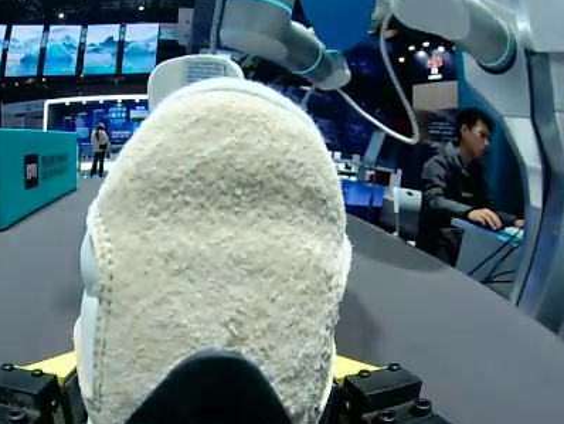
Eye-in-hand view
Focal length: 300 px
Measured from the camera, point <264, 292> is 2.5 in away.
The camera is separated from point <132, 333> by 2.1 in.
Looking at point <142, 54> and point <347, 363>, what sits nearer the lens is point <347, 363>.
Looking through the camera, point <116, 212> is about 2.3 in away.
